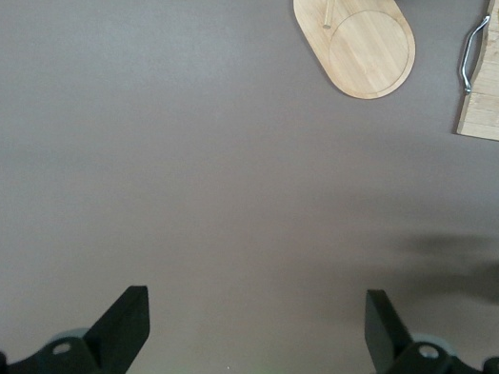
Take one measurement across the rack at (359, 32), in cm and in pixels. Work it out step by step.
Real size ≈ 14.0 cm
Opposite edges: (303, 31), (395, 2)
Apparent size = √((395 - 303)² + (31 - 2)²) = 96 px
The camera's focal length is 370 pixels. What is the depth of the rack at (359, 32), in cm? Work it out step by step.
Depth = focal length × real size / apparent size = 370 × 14.0 / 96 = 54.0 cm
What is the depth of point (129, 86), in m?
0.58
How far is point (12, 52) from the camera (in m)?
0.57
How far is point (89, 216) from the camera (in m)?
0.62
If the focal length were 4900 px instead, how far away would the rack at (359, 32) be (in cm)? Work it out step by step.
Depth = focal length × real size / apparent size = 4900 × 14.0 / 96 = 714.6 cm
